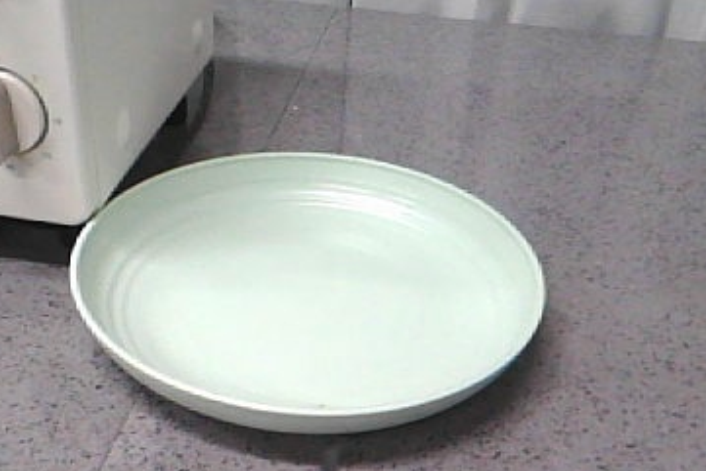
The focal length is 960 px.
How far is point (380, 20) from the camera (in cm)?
73.0
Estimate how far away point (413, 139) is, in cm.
56.6
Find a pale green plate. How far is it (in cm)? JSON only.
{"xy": [309, 288], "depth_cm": 43.0}
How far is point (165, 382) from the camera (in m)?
0.334
